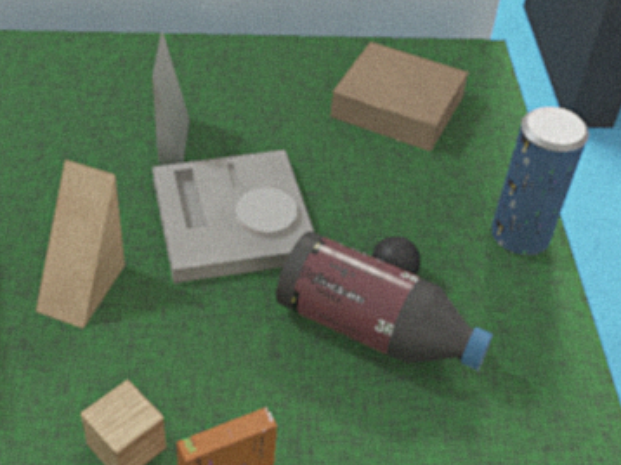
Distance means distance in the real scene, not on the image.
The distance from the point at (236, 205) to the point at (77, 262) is 158 mm.
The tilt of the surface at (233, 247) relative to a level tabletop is 0 deg.
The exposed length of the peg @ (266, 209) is 7 mm.
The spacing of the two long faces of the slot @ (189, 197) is 18 mm.
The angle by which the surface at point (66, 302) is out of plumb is 34 deg.
